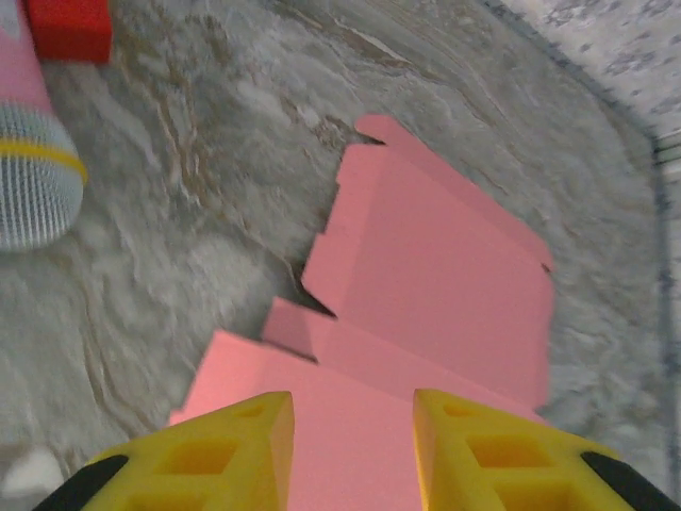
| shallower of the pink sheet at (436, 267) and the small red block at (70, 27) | small red block |
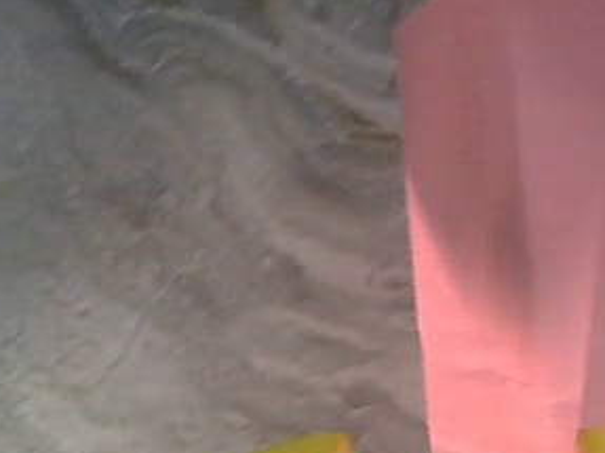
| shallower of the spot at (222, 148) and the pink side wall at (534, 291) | pink side wall at (534, 291) |
